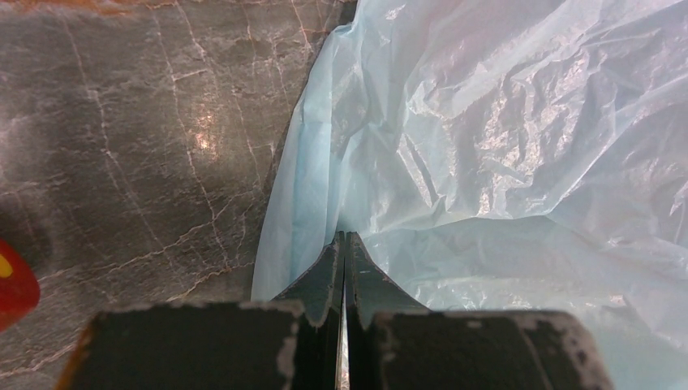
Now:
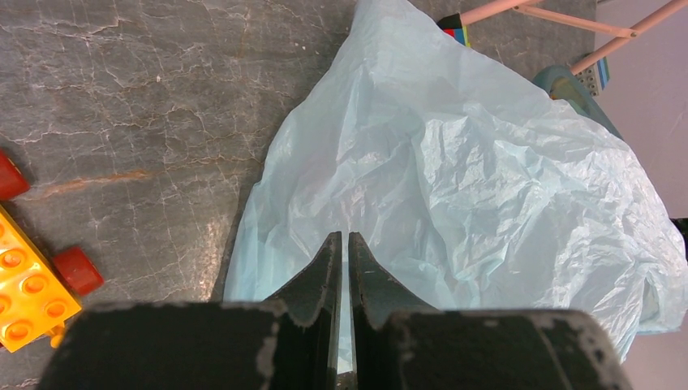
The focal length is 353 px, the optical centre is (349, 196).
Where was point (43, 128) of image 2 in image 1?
out of view
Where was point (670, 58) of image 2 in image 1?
out of view
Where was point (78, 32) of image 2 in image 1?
out of view
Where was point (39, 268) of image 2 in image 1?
out of view
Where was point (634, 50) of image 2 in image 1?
out of view
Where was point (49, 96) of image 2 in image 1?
out of view
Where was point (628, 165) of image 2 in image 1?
out of view
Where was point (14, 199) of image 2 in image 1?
out of view
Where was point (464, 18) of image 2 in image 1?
out of view
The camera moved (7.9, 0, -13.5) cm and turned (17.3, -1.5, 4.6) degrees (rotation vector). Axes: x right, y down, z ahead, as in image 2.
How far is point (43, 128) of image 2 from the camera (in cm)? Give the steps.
In image 1: out of view, so can't triangulate
Depth by eye ≈ 19.5 cm
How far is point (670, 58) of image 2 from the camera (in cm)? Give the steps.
In image 1: out of view, so can't triangulate
Depth by eye ≈ 68.1 cm
